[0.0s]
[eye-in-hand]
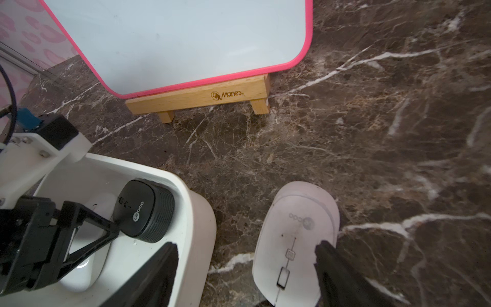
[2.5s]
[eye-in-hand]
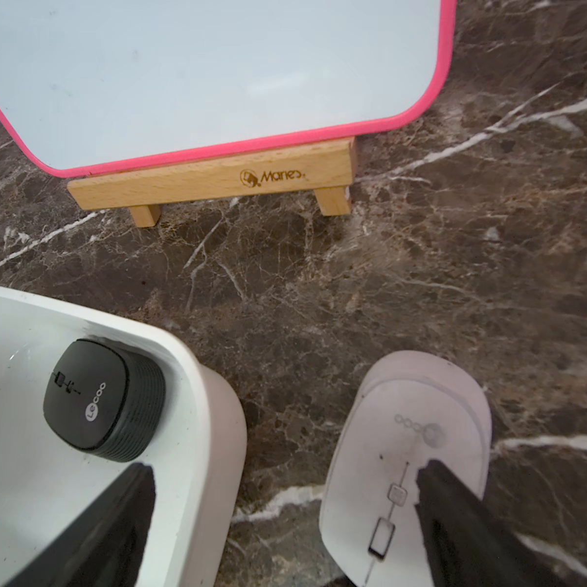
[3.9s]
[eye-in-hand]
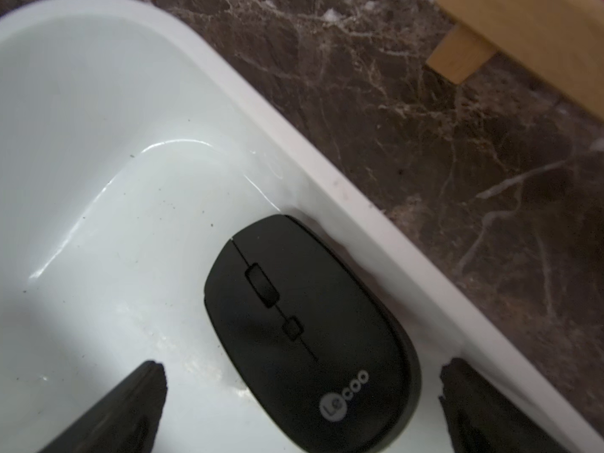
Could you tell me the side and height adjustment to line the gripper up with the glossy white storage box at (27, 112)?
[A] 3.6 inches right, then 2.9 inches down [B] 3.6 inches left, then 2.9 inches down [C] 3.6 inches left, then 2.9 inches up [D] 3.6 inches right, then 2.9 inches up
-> C
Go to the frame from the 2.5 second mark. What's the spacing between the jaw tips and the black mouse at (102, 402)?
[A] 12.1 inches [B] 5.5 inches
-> B
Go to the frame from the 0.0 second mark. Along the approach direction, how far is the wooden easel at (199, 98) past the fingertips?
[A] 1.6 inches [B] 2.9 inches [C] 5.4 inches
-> C
